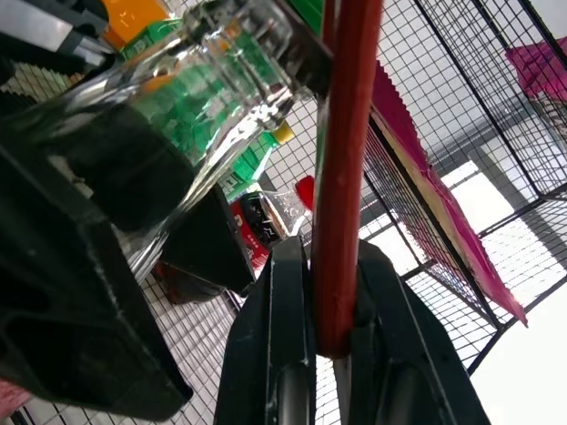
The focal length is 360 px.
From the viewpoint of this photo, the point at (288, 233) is 0.312 metres away.
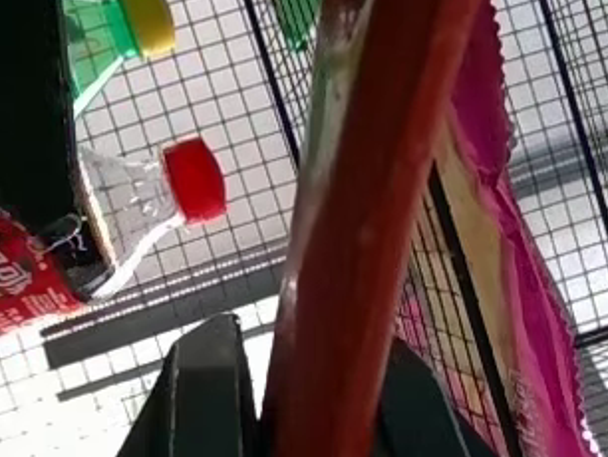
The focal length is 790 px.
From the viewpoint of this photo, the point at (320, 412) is 0.062 metres away.
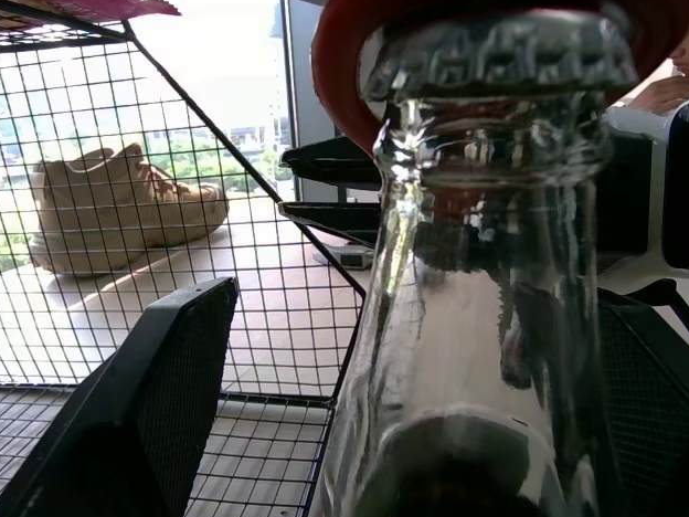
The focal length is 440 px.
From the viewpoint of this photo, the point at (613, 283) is 0.150 metres away.
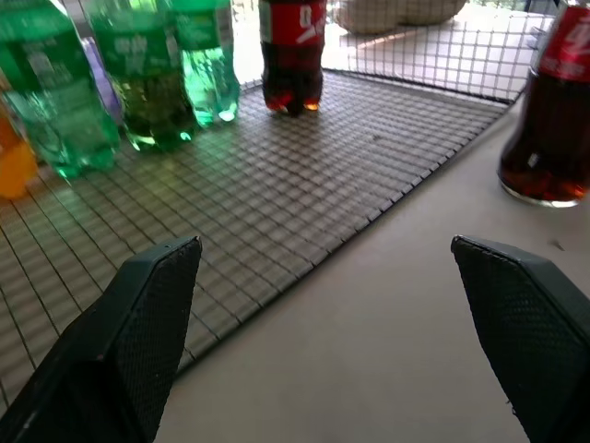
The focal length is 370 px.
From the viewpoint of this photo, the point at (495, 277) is 0.081 metres away.
